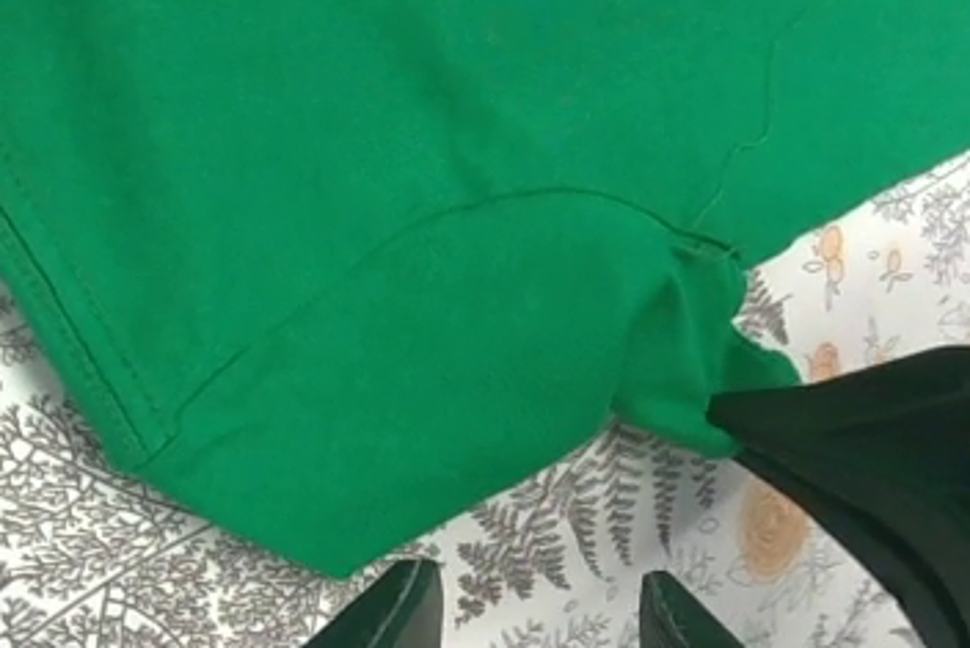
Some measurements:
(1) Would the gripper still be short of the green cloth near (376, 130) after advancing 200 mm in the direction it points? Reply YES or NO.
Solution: NO
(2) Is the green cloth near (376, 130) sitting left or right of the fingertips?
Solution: left
